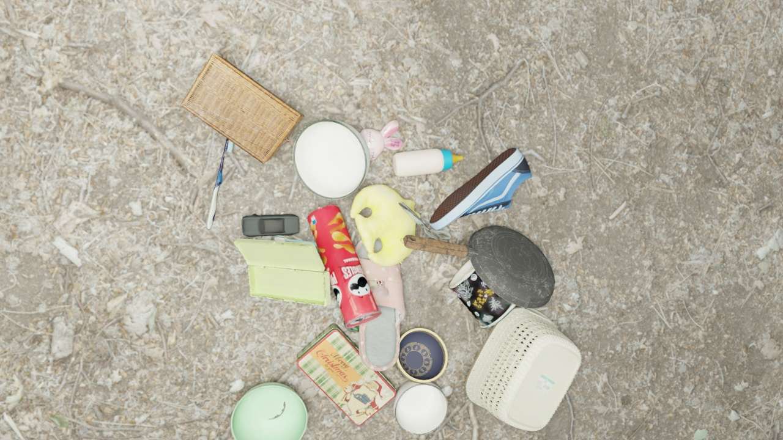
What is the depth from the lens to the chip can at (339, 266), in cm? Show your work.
Edges: (319, 208), (364, 323)
True span across the view ~ 23.7 cm
Span in pixels = sqrt((364 - 319)**2 + (323 - 208)**2) = 123 px
Focal length ~ 560 px
Depth = focal length * true span / span in pixels = 560 * 23.7 / 123 = 107.9 cm
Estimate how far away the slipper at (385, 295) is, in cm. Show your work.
Edges: (362, 242), (366, 365)
True span across the view ~ 24.8 cm
Span in pixels = sqrt((366 - 362)**2 + (365 - 242)**2) = 123 px
Depth = focal length * true span / span in pixels = 560 * 24.8 / 123 = 112.9 cm
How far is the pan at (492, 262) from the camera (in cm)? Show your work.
Edges: (406, 235), (541, 307)
True span across the view ~ 30.0 cm
Span in pixels = sqrt((541 - 406)**2 + (307 - 235)**2) = 153 px
Depth = focal length * true span / span in pixels = 560 * 30.0 / 153 = 109.8 cm
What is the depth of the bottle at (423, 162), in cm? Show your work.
Edges: (392, 165), (463, 157)
True span across the view ~ 14.5 cm
Span in pixels = sqrt((463 - 392)**2 + (165 - 157)**2) = 71 px
Depth = focal length * true span / span in pixels = 560 * 14.5 / 71 = 114.4 cm
